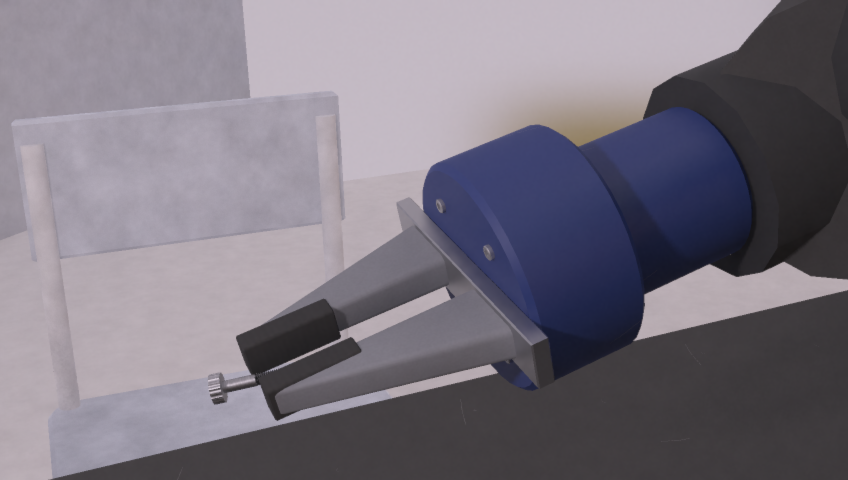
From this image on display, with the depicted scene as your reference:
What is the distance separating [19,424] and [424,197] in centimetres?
227.6

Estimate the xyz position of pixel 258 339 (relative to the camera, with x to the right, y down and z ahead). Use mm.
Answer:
(-53, 32, 336)

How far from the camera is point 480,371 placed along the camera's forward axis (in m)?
2.594

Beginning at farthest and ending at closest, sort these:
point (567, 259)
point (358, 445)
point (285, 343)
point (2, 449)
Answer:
point (2, 449) → point (358, 445) → point (285, 343) → point (567, 259)

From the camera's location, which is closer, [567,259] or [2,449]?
[567,259]

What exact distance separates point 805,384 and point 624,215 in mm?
418

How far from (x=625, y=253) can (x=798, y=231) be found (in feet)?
0.233

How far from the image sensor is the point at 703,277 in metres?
3.193

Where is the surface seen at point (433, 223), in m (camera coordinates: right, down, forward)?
(0.003, -0.006, 0.368)

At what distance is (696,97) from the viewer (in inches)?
14.22

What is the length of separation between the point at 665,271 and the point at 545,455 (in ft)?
0.956

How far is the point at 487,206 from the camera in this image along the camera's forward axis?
318 mm

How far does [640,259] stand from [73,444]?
113.0cm

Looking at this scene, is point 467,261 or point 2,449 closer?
point 467,261

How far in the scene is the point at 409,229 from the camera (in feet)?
1.219

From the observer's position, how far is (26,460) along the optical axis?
224.0 cm

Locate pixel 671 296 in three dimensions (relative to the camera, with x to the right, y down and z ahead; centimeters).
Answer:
(71.5, 16.3, 304.7)

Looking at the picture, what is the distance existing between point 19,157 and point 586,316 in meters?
1.146

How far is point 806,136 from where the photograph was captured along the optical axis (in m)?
0.343

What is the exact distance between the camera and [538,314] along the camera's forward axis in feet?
1.033

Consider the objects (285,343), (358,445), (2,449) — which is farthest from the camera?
(2,449)

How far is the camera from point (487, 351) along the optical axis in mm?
320

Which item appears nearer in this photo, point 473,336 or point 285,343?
point 473,336
